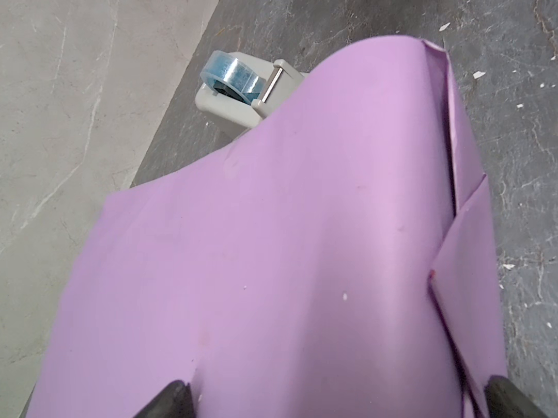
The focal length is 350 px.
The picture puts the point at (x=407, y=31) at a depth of 22.2 centimetres.
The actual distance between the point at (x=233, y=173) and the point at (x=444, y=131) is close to 9.0 centimetres.
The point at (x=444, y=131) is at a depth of 9.4 centimetres.
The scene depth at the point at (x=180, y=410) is 9.7 centimetres.
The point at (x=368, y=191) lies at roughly 8.8 centimetres from the camera.
